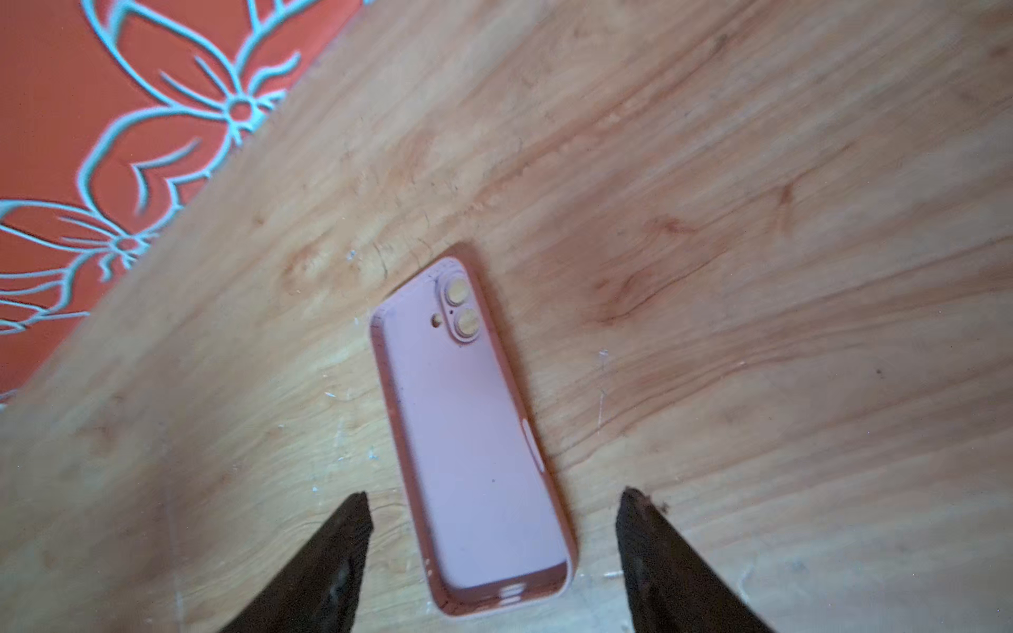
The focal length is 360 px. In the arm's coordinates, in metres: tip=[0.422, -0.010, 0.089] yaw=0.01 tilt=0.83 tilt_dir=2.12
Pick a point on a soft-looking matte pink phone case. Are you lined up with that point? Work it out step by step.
Soft-looking matte pink phone case: pixel (471, 438)
Where the gripper would land if it went straight down: (569, 462)
Offset right in the picture: about -0.046 m
Offset up in the picture: about 0.007 m
Picture right, in the arm's axes = (cos(yaw), sin(yaw)) = (cos(0.01), sin(0.01)) = (1.000, 0.010)
Picture up, in the arm's axes = (-sin(yaw), cos(yaw)) = (-0.010, 1.000)
Move = offset right * picture right + offset up * picture up = -0.046 * (1.000, 0.010) + 0.007 * (-0.010, 1.000) = (-0.046, 0.007) m
Target = tip + move = (0.422, -0.010) + (-0.046, 0.007) = (0.376, -0.003) m
Length of the move = sqrt((-0.046)^2 + 0.007^2) = 0.047 m
Lined up (within 0.02 m)? 0.047 >= 0.02, so no
